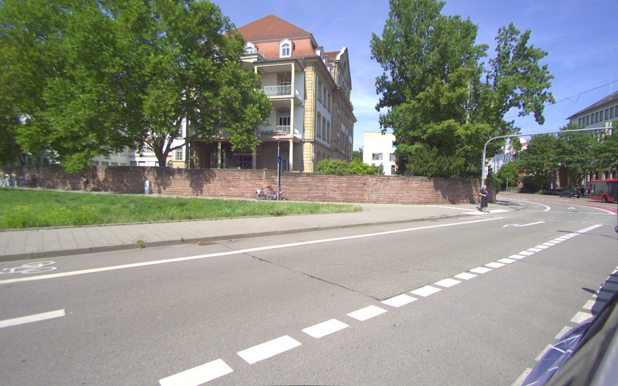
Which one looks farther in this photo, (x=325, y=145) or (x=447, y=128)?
(x=325, y=145)

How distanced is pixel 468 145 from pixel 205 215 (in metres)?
22.9

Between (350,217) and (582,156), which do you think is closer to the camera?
(350,217)

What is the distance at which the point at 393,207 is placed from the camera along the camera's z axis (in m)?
21.2

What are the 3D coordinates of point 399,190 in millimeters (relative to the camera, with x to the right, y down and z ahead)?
(7809, 65, 26322)

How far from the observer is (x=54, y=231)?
8.61 metres

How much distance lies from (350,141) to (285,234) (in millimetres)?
60906

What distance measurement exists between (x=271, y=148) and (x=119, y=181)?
16422mm

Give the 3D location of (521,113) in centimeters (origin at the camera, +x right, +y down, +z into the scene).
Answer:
(1825, -617, 2686)

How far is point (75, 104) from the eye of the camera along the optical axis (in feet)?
76.2

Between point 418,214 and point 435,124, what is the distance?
1239 centimetres

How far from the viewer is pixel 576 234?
11151 mm

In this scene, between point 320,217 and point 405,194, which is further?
point 405,194

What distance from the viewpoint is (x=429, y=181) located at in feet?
89.5

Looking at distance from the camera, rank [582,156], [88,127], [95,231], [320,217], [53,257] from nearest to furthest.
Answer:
[53,257]
[95,231]
[320,217]
[88,127]
[582,156]

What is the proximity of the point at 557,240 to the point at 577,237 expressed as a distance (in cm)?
106

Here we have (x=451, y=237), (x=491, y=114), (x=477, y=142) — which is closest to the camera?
(x=451, y=237)

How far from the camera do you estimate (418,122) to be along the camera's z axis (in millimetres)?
29412

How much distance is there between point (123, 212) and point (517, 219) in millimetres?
18869

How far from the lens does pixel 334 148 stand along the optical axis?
47729 mm

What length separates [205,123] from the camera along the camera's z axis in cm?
2605

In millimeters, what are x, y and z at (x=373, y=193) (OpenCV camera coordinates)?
(5527, 346, 25766)

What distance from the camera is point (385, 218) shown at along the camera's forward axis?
14831 millimetres
